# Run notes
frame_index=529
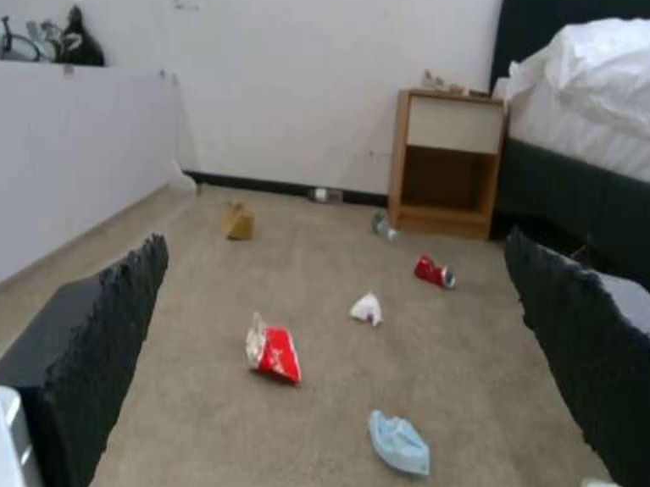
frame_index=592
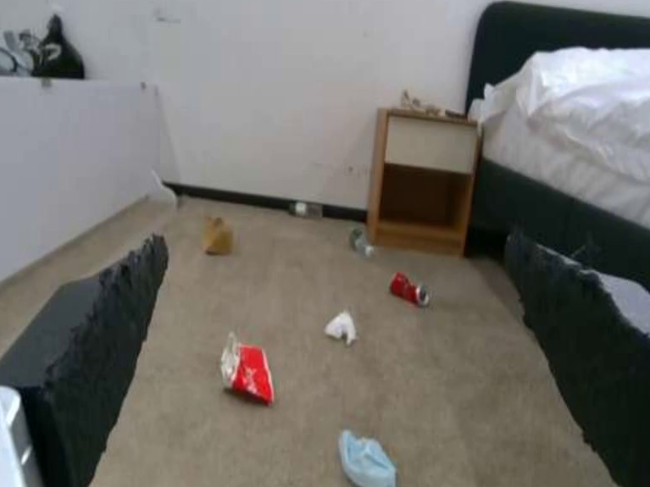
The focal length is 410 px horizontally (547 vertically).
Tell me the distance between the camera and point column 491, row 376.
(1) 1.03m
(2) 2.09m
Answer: 1
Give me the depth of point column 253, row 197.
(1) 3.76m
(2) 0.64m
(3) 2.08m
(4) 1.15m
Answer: 3
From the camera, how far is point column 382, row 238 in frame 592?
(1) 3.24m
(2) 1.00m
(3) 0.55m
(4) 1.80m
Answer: 4
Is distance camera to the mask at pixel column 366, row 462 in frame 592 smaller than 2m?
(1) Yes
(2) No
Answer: 1
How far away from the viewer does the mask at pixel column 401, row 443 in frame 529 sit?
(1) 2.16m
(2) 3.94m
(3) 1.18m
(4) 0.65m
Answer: 4
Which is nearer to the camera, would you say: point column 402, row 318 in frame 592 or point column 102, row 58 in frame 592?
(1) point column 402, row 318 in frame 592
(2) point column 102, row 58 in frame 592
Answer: 1
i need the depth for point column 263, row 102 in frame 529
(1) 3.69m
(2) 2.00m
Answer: 2
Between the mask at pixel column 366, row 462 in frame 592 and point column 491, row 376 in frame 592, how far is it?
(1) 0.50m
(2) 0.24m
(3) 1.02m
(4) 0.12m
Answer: 1
